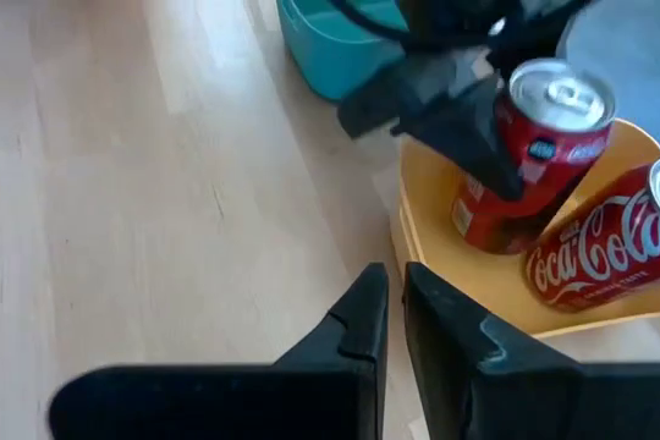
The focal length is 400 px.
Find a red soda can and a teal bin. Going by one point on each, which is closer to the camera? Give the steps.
Red soda can: pixel (554, 108), depth ≈ 20.0 cm
Teal bin: pixel (340, 54), depth ≈ 30.5 cm
Compare the depths: 20.0 < 30.5
Closer: red soda can
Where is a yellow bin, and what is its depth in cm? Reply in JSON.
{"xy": [484, 274], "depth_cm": 30.8}
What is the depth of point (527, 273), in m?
0.307
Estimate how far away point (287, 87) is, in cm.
36.3
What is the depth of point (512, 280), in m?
0.310
